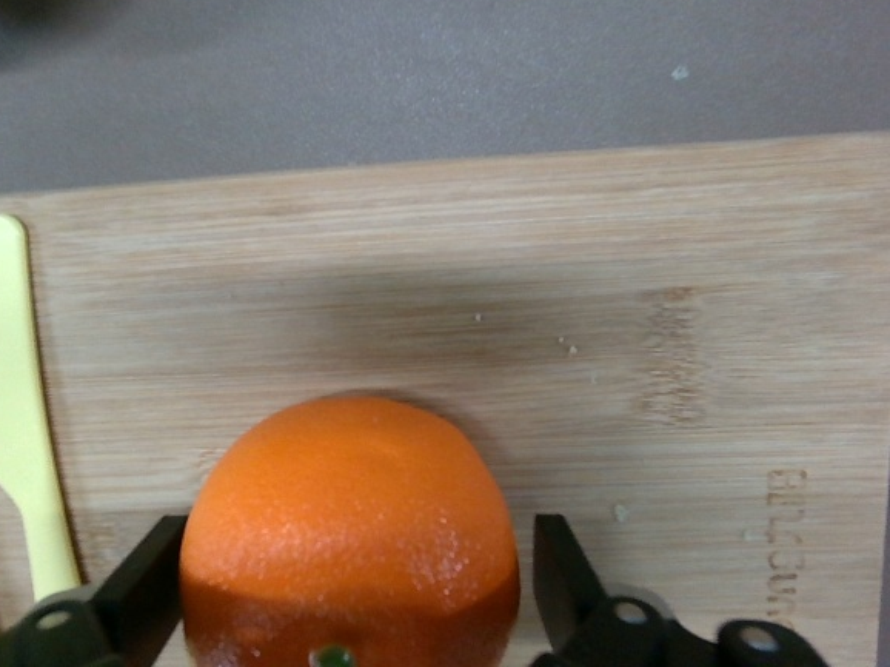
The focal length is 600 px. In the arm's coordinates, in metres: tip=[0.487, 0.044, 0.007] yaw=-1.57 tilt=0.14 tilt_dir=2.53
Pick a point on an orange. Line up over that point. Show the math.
Orange: pixel (350, 521)
Where the gripper would land: (365, 528)
Error right in the picture ≈ 0.004 m
Error up in the picture ≈ 0.030 m
Picture right, in the arm's axes = (cos(yaw), sin(yaw)) = (cos(-1.57), sin(-1.57)) = (0.001, -1.000)
Picture up, in the arm's axes = (-sin(yaw), cos(yaw)) = (1.000, 0.001)
Move = error right × picture right + error up × picture up = 0.004 × (0.001, -1.000) + 0.030 × (1.000, 0.001) = (0.030, -0.004) m
Target = tip + move = (0.487, 0.044) + (0.030, -0.004) = (0.517, 0.040) m
Distance to move = √(0.030² + (-0.004)²) = 0.030 m
Lined up before moving (within 0.02 m)? 0.030 ≥ 0.02, so no
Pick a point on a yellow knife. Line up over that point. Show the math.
Yellow knife: pixel (11, 375)
Where the gripper would land: (365, 528)
Error right in the picture ≈ -0.096 m
Error up in the picture ≈ 0.044 m
Picture right, in the arm's axes = (cos(yaw), sin(yaw)) = (cos(-1.57), sin(-1.57)) = (0.001, -1.000)
Picture up, in the arm's axes = (-sin(yaw), cos(yaw)) = (1.000, 0.001)
Move = error right × picture right + error up × picture up = -0.096 × (0.001, -1.000) + 0.044 × (1.000, 0.001) = (0.044, 0.096) m
Target = tip + move = (0.487, 0.044) + (0.044, 0.096) = (0.531, 0.140) m
Distance to move = √(0.044² + 0.096²) = 0.106 m
Lined up before moving (within 0.02 m)? 0.106 ≥ 0.02, so no
